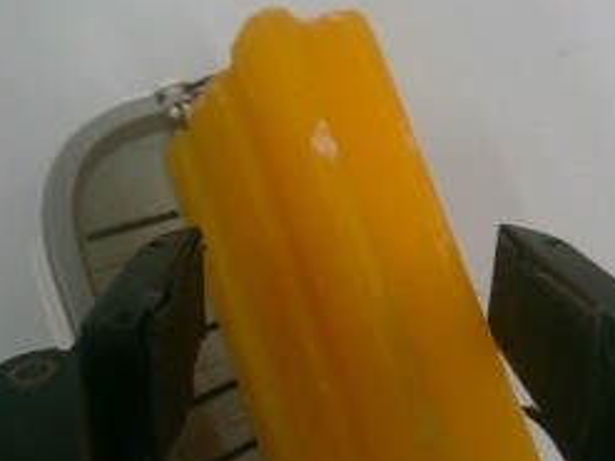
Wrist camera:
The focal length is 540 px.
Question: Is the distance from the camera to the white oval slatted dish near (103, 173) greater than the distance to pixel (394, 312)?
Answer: Yes

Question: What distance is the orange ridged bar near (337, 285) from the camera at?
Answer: 8 cm from the camera.

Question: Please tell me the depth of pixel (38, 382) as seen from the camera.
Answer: 6 cm from the camera.

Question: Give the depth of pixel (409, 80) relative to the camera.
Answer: Close to 20 cm.

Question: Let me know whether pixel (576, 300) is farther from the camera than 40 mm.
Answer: Yes

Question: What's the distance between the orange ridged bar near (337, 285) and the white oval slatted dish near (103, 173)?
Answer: About 9 cm apart.

